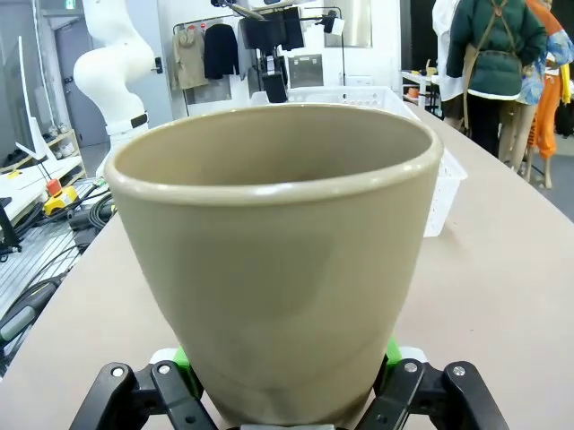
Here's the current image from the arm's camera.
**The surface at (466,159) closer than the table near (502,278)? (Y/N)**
N.

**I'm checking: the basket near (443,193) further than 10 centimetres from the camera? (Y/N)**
Y.

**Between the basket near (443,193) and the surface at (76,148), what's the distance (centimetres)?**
350.7 centimetres.

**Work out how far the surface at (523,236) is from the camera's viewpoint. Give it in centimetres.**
28.6 centimetres.

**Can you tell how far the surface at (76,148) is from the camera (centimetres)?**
279.0 centimetres.

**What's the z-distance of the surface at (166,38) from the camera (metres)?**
3.137 metres.

